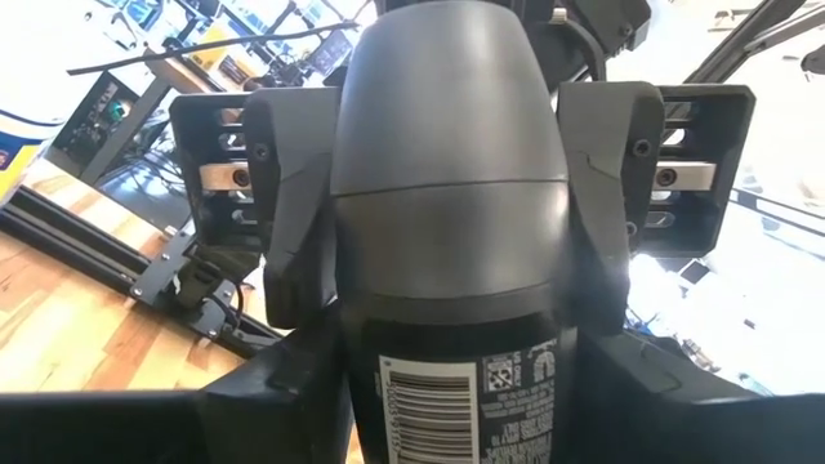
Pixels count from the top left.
lateral delta fingertips to the dark grey deodorant stick seen at (450, 221)
Answer: Left by 0.005 meters.
up or down in the cam view to aim at the dark grey deodorant stick seen at (450, 221)
A) down B) up
Answer: B
